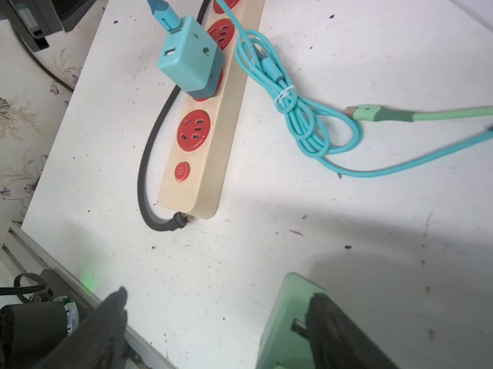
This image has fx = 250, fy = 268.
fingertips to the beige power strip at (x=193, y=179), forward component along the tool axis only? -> 11.4 cm
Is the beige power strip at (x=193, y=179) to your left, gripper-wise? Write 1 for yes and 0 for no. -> 1
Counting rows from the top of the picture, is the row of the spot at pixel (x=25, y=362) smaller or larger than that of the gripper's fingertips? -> larger
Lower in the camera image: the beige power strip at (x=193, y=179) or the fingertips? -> the fingertips
